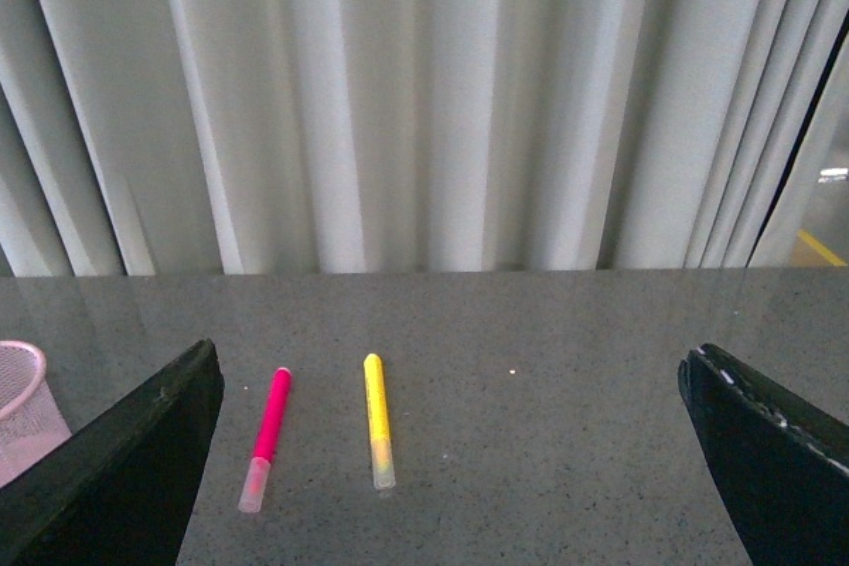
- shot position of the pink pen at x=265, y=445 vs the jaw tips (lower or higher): lower
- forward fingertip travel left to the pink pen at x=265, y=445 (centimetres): 21.6
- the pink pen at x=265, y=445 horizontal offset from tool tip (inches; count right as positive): -4.3
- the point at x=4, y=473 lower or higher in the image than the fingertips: lower
